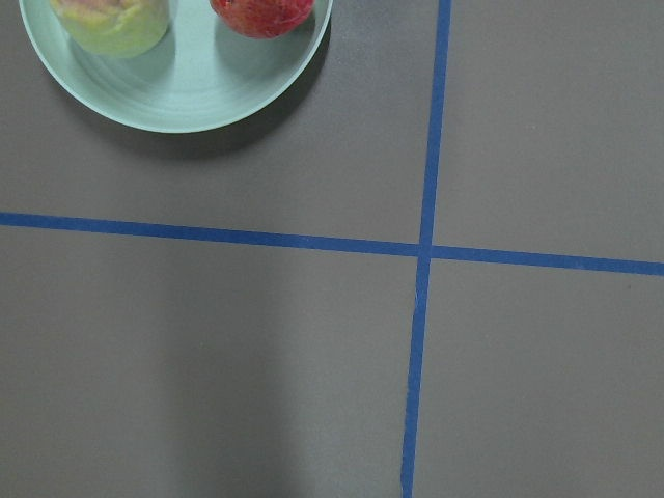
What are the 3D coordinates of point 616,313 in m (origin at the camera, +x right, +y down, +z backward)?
(0.227, 0.053, -0.382)

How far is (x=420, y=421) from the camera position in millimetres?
378

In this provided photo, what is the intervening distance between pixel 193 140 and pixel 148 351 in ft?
0.55

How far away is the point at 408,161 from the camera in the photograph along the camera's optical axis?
1.238 ft

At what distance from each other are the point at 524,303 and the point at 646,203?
12.7cm

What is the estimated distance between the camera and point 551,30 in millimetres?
380

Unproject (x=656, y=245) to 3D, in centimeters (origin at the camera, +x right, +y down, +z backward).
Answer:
(25.9, -0.2, -38.2)

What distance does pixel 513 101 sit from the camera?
1.244 feet

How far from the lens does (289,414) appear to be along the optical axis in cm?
37.6

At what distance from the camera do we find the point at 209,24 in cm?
36.9

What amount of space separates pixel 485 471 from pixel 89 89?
1.376 ft

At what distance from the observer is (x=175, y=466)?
374 millimetres

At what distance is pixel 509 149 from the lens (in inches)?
14.92

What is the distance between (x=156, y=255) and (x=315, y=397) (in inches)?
6.59

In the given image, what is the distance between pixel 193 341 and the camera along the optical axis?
0.37 metres

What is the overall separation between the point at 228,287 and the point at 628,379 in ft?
1.07

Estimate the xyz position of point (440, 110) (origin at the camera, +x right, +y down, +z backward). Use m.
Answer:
(0.085, -0.108, -0.377)

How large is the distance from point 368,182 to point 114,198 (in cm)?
19.9
